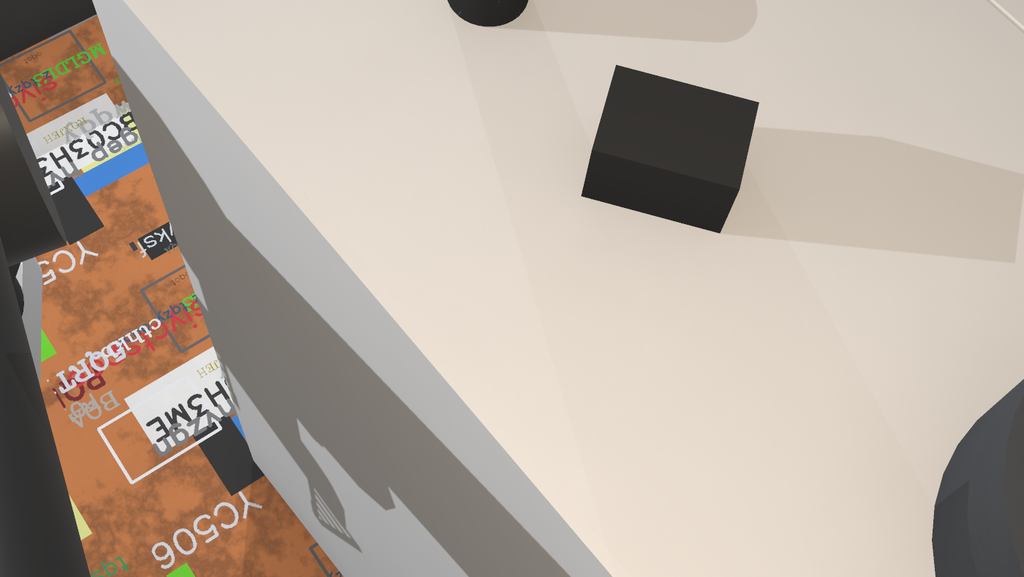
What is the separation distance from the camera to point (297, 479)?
0.764 m

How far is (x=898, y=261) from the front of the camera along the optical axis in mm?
391

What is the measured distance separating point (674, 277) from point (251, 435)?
49.2 centimetres

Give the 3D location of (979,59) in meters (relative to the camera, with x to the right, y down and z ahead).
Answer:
(0.147, -0.072, 0.423)

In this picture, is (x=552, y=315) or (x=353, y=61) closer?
(x=552, y=315)

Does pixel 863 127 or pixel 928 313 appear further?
pixel 863 127

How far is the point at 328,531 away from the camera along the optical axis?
0.794m

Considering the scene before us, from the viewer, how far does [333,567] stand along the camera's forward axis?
34.29 inches

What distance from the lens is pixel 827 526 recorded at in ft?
1.167

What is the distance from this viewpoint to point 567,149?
40.0cm

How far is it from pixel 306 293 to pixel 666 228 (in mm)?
127

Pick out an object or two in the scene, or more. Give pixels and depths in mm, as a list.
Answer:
- block [670, 149]: 371 mm

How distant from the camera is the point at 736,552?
351 millimetres

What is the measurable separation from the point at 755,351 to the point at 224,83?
0.174 meters

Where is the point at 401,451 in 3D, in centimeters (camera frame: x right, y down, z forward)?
(-3.9, 5.7, 47.3)

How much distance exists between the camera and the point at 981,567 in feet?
1.065

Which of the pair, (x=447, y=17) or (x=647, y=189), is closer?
(x=647, y=189)

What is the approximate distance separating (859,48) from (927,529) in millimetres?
153
